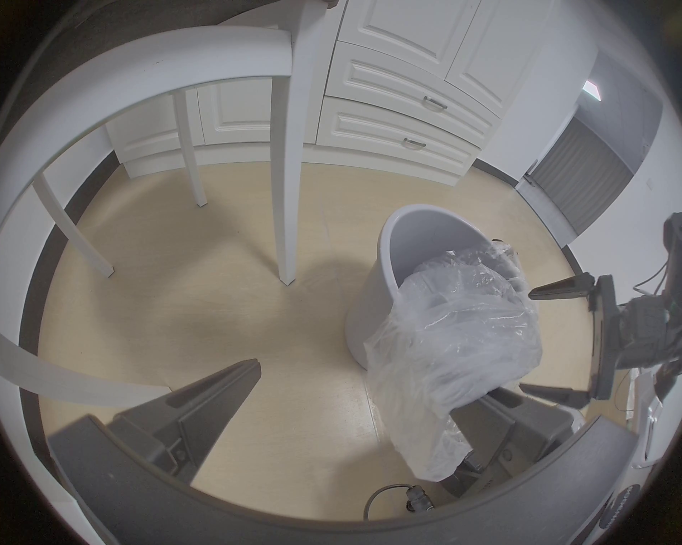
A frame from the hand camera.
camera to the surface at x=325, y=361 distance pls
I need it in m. 0.323 m
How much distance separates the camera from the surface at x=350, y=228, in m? 0.519 m
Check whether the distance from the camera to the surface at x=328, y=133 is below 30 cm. no
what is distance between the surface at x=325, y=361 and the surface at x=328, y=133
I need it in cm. 71.0 cm
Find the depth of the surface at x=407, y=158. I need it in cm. 70.9 cm
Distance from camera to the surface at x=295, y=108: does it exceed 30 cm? no
